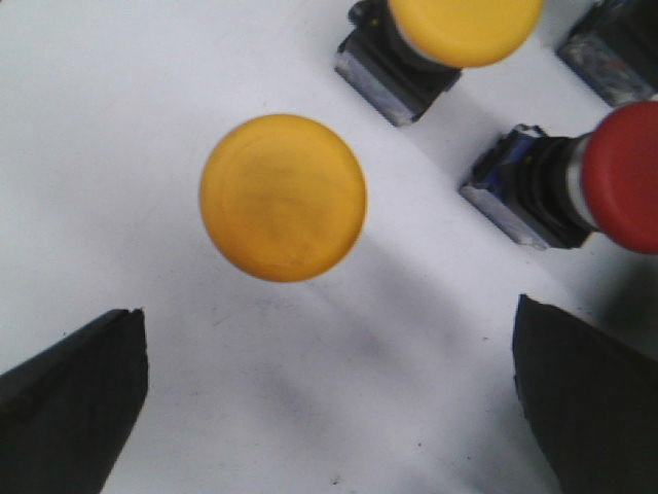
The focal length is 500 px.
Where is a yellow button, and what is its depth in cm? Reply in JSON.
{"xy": [282, 196], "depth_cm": 11.1}
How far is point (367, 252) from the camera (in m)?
0.191
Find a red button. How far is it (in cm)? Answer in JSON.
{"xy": [620, 162], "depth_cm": 12.3}
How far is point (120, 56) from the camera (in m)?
0.177
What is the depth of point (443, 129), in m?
0.195
